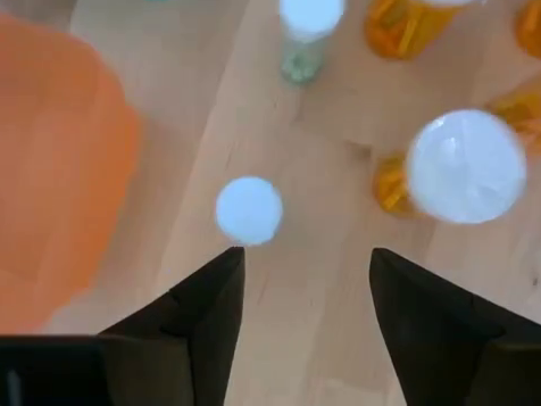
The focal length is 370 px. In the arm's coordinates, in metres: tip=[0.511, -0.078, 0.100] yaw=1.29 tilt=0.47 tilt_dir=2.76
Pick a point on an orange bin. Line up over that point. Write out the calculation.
Orange bin: pixel (24, 123)
Where the gripper would land: (283, 260)
Error right in the picture ≈ -0.147 m
Error up in the picture ≈ 0.077 m
Picture right, in the arm's axes = (cos(yaw), sin(yaw)) = (cos(1.29), sin(1.29)) = (0.277, 0.961)
Picture up, in the arm's axes = (-sin(yaw), cos(yaw)) = (-0.961, 0.277)
Move = error right × picture right + error up × picture up = -0.147 × (0.277, 0.961) + 0.077 × (-0.961, 0.277) = (-0.115, -0.120) m
New position = tip + move = (0.511, -0.078) + (-0.115, -0.120) = (0.396, -0.198) m
Length of the move = √((-0.115)² + (-0.120)²) = 0.166 m
Lined up already (within 0.02 m)? 0.166 ≥ 0.02, so no
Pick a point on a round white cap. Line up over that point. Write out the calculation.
Round white cap: pixel (249, 206)
Where the gripper would land: (283, 260)
Error right in the picture ≈ -0.018 m
Error up in the picture ≈ 0.023 m
Picture right, in the arm's axes = (cos(yaw), sin(yaw)) = (cos(1.29), sin(1.29)) = (0.277, 0.961)
Picture up, in the arm's axes = (-sin(yaw), cos(yaw)) = (-0.961, 0.277)
Move = error right × picture right + error up × picture up = -0.018 × (0.277, 0.961) + 0.023 × (-0.961, 0.277) = (-0.027, -0.011) m
New position = tip + move = (0.511, -0.078) + (-0.027, -0.011) = (0.484, -0.089) m
Length of the move = √((-0.027)² + (-0.011)²) = 0.029 m
Lined up already (within 0.02 m)? 0.029 ≥ 0.02, so no
